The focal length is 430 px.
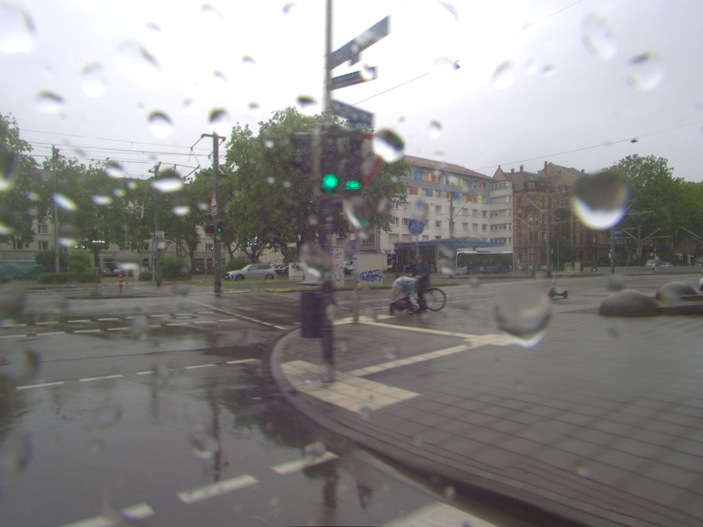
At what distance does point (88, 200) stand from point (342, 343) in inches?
2482

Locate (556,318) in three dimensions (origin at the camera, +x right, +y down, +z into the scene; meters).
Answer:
(5.07, 1.32, 10.91)

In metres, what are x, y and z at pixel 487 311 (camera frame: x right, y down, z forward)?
(4.12, 1.40, 13.31)

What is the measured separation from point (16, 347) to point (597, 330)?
1101 cm

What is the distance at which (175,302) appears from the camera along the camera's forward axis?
15.8 metres

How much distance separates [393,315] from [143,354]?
23.7ft

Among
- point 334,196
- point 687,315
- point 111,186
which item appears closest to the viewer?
point 334,196

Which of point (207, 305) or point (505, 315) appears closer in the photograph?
point (505, 315)

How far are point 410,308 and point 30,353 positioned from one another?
8980mm

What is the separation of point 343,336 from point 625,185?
86.8 m

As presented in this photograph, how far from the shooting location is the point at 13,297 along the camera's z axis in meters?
17.5

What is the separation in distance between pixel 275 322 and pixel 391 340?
3.84 metres

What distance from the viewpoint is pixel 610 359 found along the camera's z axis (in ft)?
20.8

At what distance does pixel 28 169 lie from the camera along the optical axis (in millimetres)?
63402

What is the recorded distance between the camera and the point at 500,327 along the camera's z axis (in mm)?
9519

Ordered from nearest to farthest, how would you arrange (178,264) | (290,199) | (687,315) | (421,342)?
(421,342), (687,315), (178,264), (290,199)

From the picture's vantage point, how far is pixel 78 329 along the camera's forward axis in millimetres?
9692

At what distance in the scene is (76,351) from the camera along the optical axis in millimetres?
7463

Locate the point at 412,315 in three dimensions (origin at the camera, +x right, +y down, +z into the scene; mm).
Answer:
(1750, 1449, 12530)

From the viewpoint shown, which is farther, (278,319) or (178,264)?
(178,264)

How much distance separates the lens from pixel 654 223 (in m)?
80.4

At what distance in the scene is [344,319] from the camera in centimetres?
1171

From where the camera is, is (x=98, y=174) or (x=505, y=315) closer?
(x=505, y=315)
